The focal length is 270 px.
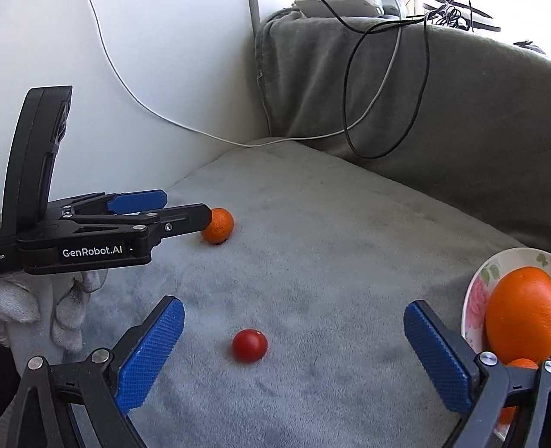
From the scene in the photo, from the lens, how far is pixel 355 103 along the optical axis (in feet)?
1.001

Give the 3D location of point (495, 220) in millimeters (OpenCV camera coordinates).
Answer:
(259, -4, 236)

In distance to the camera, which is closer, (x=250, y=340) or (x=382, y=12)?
(x=250, y=340)

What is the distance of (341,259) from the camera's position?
0.234m

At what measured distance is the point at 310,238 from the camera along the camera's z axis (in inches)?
10.15

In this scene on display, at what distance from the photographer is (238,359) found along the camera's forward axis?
17.7 centimetres

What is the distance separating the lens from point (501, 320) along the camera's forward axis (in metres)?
0.117

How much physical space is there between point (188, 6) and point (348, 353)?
43.3cm

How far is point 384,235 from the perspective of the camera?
9.61 inches

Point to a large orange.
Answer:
[524, 313]

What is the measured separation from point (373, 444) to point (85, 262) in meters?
0.196

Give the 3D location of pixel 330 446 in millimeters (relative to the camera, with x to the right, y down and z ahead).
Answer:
(32, 138, 120)

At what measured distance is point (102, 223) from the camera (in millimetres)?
125

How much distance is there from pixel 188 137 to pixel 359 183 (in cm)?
24.9

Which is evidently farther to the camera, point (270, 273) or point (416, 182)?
point (416, 182)

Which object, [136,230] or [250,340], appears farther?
[250,340]

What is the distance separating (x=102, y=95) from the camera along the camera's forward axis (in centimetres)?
24.6

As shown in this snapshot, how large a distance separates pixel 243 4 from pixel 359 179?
0.323 meters

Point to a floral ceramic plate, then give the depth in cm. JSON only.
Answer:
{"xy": [502, 264], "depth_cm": 16.2}

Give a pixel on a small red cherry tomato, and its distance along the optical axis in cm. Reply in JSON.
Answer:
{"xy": [250, 345], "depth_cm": 17.1}
